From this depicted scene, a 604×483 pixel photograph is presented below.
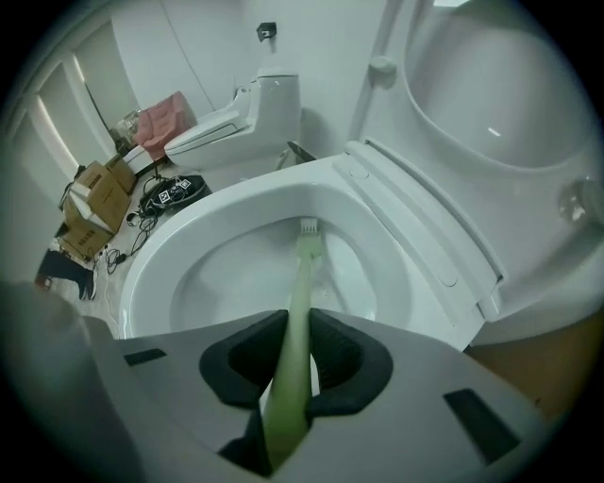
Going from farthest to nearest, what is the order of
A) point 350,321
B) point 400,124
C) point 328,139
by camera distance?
1. point 328,139
2. point 400,124
3. point 350,321

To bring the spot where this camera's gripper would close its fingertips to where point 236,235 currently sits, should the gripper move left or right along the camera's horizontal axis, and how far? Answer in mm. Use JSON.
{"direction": "left", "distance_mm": 114}

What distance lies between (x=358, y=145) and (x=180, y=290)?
45.3cm

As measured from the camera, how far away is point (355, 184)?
210 mm

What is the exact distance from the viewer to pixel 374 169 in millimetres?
205

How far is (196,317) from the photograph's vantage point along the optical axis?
0.237 m

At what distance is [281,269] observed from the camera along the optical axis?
349 millimetres

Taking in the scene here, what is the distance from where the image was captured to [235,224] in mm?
242

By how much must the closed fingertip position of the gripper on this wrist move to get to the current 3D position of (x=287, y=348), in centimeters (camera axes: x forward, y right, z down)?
(-2.1, -0.2, 2.4)

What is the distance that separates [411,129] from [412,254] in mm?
179

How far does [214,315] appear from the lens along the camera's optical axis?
25.8 centimetres

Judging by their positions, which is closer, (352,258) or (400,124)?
(400,124)

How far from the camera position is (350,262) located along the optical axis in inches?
11.48

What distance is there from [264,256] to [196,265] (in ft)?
0.505

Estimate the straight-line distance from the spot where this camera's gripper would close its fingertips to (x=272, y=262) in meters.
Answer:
0.243

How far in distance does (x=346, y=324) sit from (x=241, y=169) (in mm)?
884

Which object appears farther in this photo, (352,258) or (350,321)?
(352,258)

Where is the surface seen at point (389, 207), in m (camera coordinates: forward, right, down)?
(0.175, 0.123, -0.043)

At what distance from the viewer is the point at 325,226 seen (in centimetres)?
30.6

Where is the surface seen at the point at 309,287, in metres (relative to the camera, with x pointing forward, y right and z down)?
(0.131, 0.009, 0.046)

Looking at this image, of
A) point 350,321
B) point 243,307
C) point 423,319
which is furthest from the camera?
point 243,307

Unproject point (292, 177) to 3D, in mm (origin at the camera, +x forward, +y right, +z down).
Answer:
(239, -13, -107)

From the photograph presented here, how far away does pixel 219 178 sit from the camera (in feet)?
2.497

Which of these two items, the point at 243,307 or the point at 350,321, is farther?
the point at 243,307

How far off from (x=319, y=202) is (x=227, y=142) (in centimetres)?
61.4

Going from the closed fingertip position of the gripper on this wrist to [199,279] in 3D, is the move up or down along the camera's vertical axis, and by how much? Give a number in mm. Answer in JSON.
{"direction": "down", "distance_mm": 39}

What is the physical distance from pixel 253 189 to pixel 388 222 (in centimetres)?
21.1
